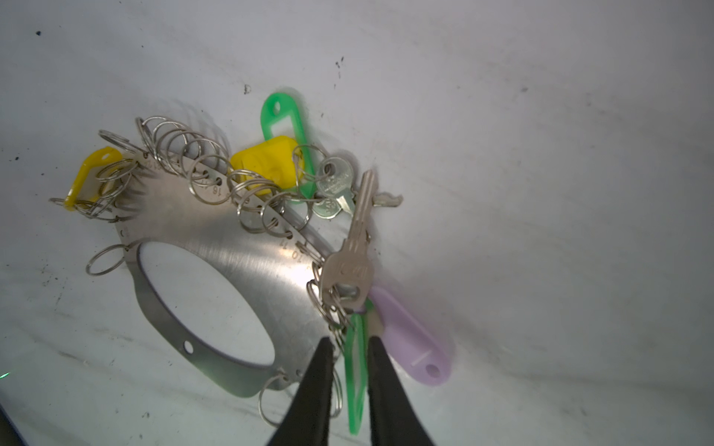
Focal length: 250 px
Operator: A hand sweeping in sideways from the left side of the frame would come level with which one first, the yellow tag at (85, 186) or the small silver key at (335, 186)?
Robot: The yellow tag
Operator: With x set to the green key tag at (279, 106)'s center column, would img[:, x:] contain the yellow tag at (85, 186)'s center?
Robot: No
